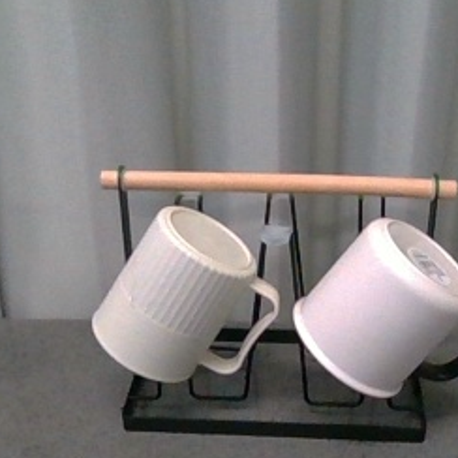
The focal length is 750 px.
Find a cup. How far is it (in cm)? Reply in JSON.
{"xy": [186, 273], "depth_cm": 47.2}
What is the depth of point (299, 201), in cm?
59.0
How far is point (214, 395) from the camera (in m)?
0.592
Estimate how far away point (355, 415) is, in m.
0.570
